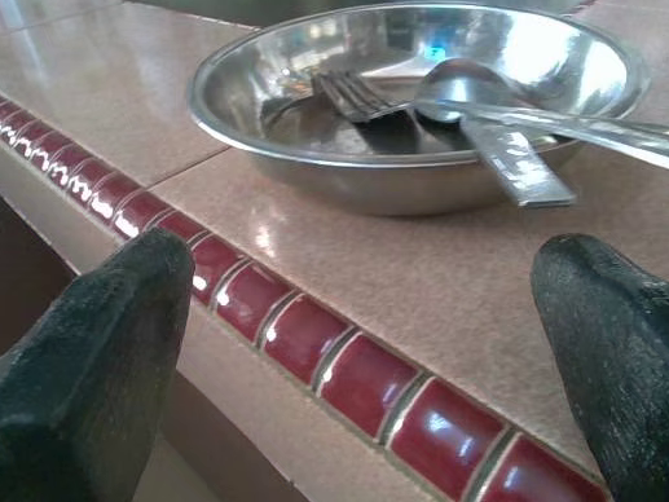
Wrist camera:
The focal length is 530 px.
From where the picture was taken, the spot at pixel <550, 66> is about 186 millimeters away.
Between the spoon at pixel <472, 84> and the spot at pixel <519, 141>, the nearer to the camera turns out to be the spot at pixel <519, 141>.
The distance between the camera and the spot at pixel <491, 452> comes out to 96 millimeters.
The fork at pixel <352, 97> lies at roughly 210 millimeters from the camera.
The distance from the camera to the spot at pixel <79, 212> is 189 millimeters.
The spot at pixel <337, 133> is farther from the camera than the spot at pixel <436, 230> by 53 millimeters.
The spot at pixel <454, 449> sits 98 millimeters from the camera.
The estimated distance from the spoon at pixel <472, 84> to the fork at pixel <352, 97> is 48 millimeters.
